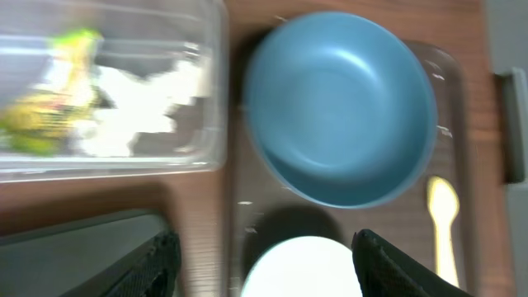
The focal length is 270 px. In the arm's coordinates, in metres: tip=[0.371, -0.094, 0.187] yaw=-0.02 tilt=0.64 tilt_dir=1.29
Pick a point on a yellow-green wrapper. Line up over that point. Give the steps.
Yellow-green wrapper: at (49, 99)
Going straight down, the gripper lands at: (230, 209)
Error right in the picture ≈ -0.161 m
Error up in the picture ≈ 0.097 m
Picture right, in the arm's axes = (cos(yaw), sin(yaw)) = (cos(-0.02), sin(-0.02)) = (1.000, -0.020)
Picture up, in the arm's axes = (-sin(yaw), cos(yaw)) = (0.020, 1.000)
Move = error right · picture right + error up · picture up = -0.161 · (1.000, -0.020) + 0.097 · (0.020, 1.000) = (-0.159, 0.100) m
Goal = tip + move = (0.371, -0.094) + (-0.159, 0.100) = (0.212, 0.006) m
Distance to move = √((-0.159)² + 0.100²) = 0.188 m
Lined up before the move (within 0.02 m)? 0.188 ≥ 0.02, so no
